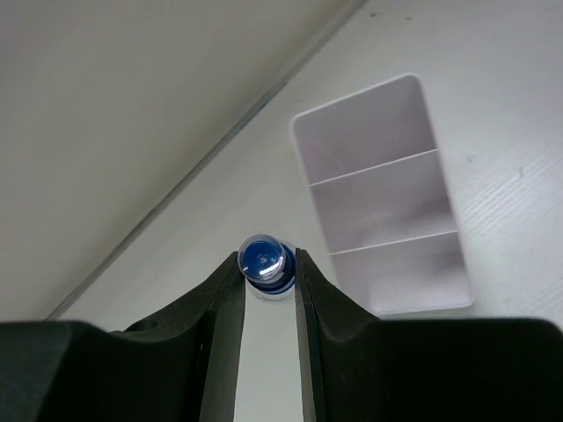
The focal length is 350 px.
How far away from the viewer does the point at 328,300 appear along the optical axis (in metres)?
0.091

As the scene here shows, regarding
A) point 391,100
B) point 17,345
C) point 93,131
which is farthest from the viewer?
point 93,131

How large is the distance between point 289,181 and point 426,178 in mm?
180

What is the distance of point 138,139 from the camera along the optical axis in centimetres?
43.2

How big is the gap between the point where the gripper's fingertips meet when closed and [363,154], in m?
0.175

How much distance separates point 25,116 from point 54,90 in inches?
1.57

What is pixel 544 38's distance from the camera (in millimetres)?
312

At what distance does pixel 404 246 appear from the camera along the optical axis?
24.7cm

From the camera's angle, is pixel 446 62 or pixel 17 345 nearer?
pixel 17 345

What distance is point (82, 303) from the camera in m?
0.552

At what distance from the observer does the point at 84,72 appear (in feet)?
1.119

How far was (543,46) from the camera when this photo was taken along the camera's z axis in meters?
0.311

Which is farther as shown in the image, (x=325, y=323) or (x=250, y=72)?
(x=250, y=72)

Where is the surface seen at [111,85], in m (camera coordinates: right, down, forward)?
(-0.182, -0.136, 0.365)

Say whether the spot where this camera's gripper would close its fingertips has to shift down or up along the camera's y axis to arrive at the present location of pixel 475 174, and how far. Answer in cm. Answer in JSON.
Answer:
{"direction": "up", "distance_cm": 5.5}

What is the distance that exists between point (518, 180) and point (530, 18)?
0.159m

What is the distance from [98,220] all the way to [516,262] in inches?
20.00

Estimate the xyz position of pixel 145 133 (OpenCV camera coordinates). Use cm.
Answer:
(-17.1, -10.0, 43.1)

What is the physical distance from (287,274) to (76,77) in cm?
33.5

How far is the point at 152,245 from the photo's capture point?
1.644 feet

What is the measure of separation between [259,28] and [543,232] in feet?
1.171

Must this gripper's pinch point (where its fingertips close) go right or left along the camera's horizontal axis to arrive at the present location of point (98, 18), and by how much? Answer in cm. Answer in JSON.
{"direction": "left", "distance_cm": 16.4}

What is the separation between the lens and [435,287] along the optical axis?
271 mm

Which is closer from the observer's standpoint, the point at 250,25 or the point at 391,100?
the point at 391,100

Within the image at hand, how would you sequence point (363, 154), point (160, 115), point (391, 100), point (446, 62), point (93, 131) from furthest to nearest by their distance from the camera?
point (160, 115) > point (93, 131) > point (446, 62) > point (363, 154) > point (391, 100)

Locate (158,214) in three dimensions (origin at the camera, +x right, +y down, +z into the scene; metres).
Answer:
(-0.183, 0.002, 0.511)

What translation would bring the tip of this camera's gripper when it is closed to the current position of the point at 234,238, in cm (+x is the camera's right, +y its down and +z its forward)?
(-5.5, 1.2, 28.2)
